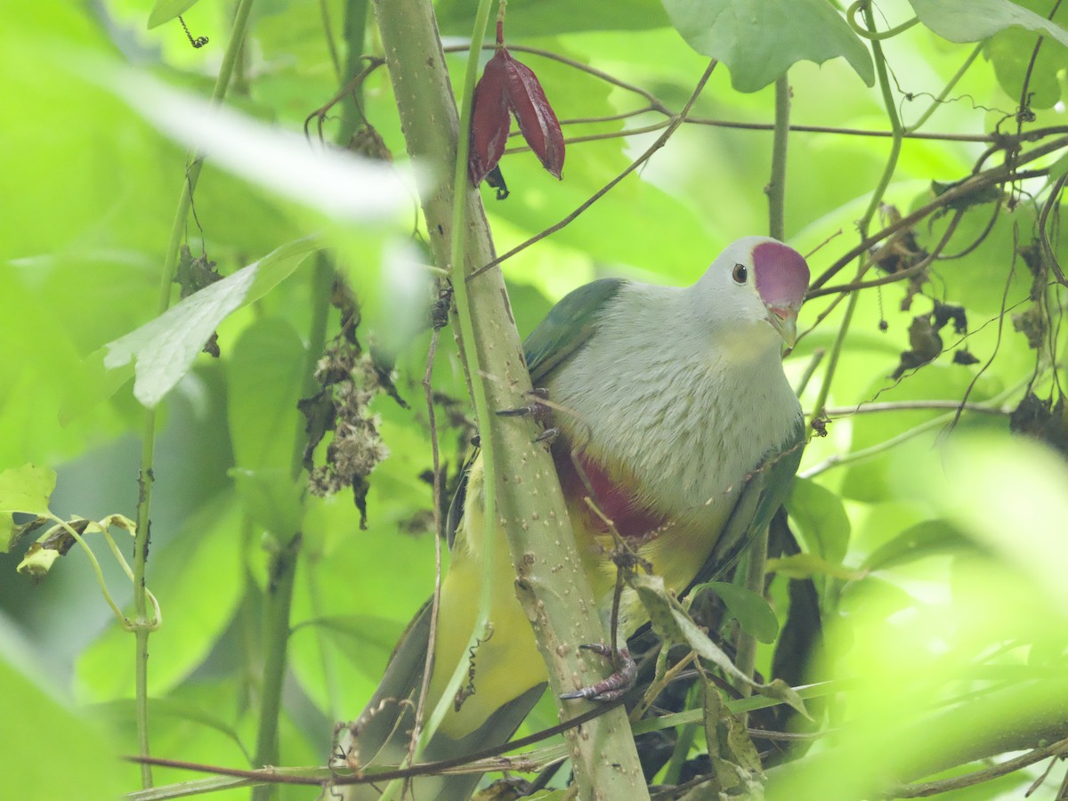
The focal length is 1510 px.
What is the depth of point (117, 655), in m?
0.574
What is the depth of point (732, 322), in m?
0.517
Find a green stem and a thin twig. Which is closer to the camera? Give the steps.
Green stem: at (779, 160), depth ≈ 51.9 cm
Thin twig: at (436, 543), depth ≈ 43.1 cm
Comparison: 43.1 < 51.9
Closer: thin twig
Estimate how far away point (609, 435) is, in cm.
51.3
